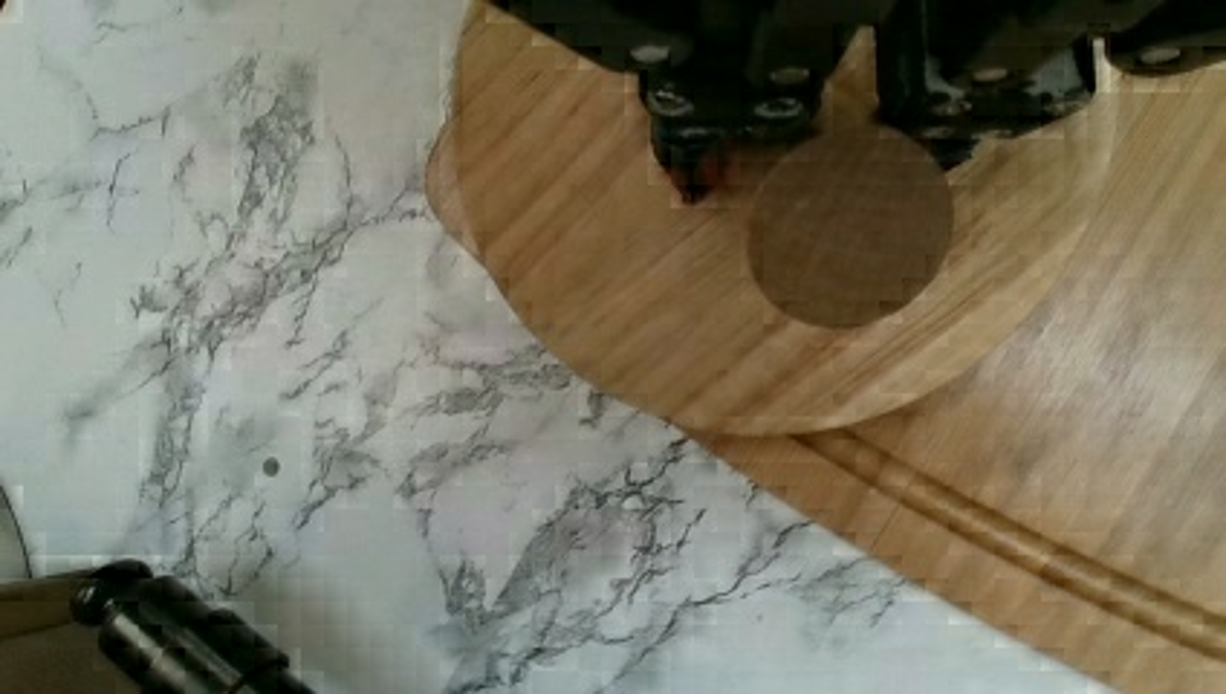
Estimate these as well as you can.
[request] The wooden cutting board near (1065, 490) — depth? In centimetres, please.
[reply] 21.7 cm
